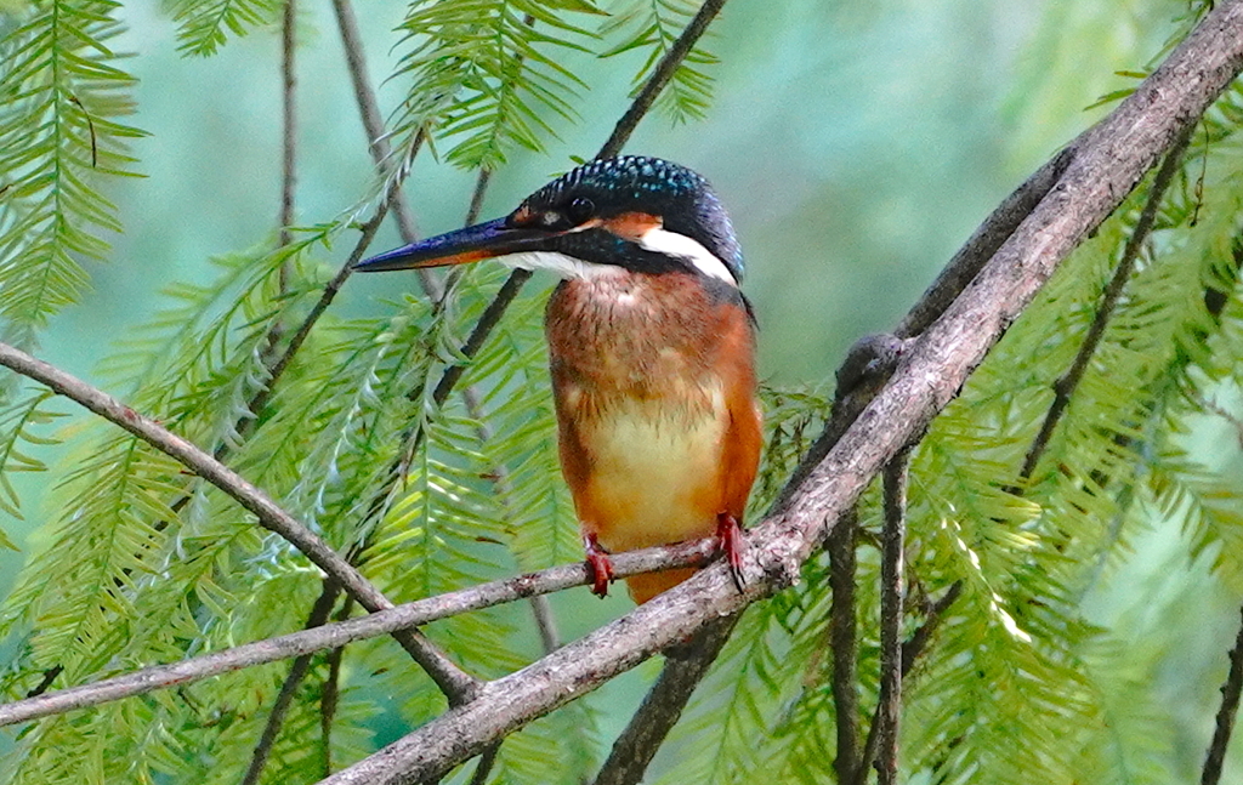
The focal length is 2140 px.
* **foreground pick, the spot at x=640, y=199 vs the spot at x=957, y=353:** The spot at x=957, y=353
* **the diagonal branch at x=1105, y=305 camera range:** 466mm
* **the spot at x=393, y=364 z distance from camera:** 454mm
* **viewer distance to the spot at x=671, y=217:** 483mm
